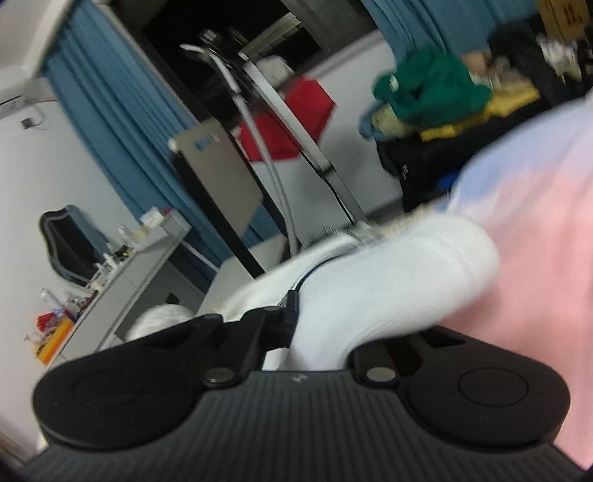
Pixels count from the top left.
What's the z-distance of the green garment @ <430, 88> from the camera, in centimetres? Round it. About 81 centimetres.
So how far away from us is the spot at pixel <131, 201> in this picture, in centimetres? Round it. About 175 centimetres.
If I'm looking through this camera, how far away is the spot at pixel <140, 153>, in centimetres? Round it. About 157 centimetres.
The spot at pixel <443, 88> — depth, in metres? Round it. About 0.78 metres.
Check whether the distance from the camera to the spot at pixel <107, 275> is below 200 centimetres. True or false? True.
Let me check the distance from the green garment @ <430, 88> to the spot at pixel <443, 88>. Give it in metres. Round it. About 0.05 metres.
